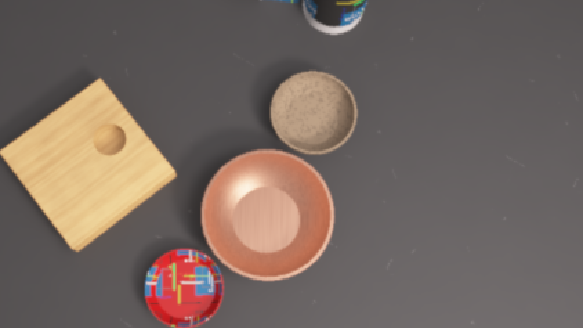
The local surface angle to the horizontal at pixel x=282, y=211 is 0°.
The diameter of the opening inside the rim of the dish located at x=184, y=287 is 3.0 inches.
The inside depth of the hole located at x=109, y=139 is 0.7 inches.
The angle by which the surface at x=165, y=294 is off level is 1°.
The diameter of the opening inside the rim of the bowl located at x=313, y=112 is 3.3 inches.
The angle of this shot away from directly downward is 16°.
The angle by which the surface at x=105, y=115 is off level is 0°.
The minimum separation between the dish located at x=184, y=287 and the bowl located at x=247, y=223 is 0.5 inches.
